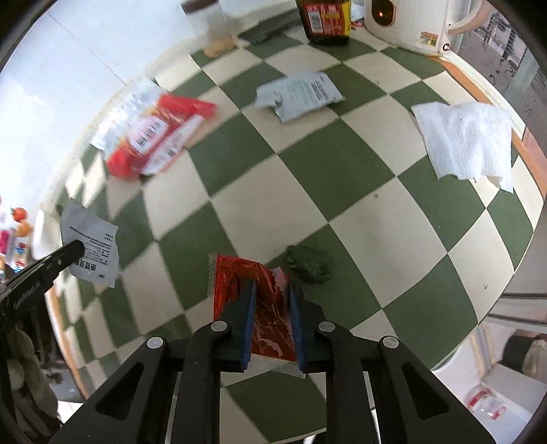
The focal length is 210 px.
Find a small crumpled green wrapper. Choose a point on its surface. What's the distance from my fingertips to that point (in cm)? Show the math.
Where the fingertips would meet: at (272, 290), depth ≈ 12.9 cm
Small crumpled green wrapper: at (309, 263), depth ≈ 16.5 cm
Ahead = object depth − fingertip depth = 16.5 − 12.9 = 3.6 cm
Right of the fingertips ≈ 3.0 cm
Down from the fingertips ≈ -1.2 cm
Straight-line distance = √(ahead² + right² + down²) = √(3.6² + 3.0² + (-1.2)²) = 4.8 cm
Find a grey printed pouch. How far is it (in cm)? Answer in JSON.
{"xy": [301, 94], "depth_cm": 20.0}
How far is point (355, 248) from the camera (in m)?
0.159
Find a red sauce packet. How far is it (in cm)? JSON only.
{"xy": [246, 273], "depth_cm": 11.4}
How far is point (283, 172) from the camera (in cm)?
18.8
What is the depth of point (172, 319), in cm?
19.7
